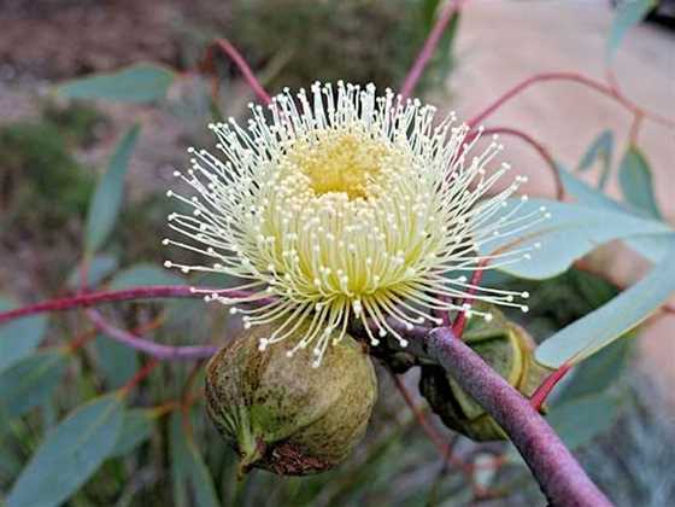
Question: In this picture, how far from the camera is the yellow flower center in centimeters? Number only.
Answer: 24.7

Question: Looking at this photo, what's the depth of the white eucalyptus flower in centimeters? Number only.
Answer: 24.1

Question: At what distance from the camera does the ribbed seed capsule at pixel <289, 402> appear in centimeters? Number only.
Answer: 22.2

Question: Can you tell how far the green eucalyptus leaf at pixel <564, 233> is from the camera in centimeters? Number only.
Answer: 26.9

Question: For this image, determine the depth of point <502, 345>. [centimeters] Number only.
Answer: 24.6

